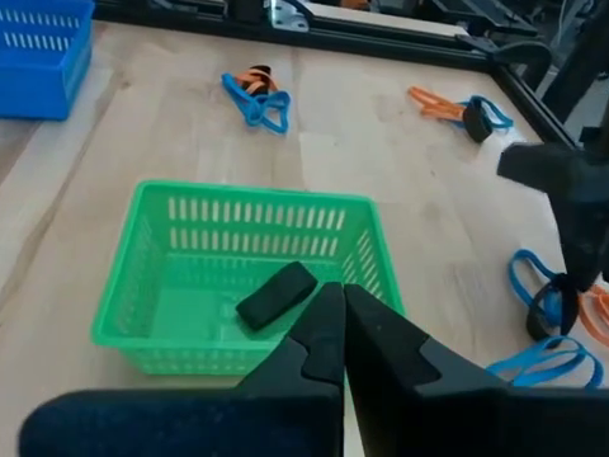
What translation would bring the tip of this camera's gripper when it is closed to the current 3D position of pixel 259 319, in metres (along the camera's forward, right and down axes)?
(0.137, -0.037, 0.035)

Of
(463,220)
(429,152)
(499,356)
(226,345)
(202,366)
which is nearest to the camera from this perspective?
(226,345)

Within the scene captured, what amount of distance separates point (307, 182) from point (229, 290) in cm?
13.6

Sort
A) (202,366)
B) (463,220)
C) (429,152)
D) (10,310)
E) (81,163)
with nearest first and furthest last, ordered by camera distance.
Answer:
(202,366) < (10,310) < (81,163) < (463,220) < (429,152)

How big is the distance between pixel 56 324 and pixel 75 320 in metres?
0.01

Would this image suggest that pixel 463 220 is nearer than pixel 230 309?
No

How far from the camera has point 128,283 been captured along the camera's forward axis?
0.21 metres

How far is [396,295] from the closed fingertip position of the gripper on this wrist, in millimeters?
121

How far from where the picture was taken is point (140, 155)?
354mm

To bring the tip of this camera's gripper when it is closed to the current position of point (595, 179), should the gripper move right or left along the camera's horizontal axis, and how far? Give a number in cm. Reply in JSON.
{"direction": "right", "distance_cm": 14.1}

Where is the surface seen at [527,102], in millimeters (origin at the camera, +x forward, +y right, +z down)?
(531, 289, -164)

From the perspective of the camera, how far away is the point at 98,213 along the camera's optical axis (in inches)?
11.85

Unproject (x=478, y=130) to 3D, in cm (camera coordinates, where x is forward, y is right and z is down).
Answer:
(45.9, 19.6, -11.0)

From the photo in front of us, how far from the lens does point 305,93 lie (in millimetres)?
477

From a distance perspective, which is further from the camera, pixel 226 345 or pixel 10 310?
pixel 10 310

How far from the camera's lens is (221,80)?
0.47m

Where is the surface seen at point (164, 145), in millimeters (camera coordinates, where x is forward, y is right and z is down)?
(369, -126, -75)

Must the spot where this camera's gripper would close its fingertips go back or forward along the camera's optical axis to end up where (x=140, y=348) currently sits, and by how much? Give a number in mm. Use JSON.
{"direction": "forward", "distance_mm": 72}

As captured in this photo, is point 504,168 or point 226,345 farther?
point 504,168

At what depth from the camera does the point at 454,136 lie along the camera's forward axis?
46.6cm

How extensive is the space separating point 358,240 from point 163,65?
1.114ft

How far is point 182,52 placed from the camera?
49.9cm

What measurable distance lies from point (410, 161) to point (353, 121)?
3.20 inches

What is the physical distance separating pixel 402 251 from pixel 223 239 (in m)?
0.14

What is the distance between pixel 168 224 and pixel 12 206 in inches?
4.90

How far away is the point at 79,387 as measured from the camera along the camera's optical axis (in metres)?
0.22

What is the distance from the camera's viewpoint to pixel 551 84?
1.76m
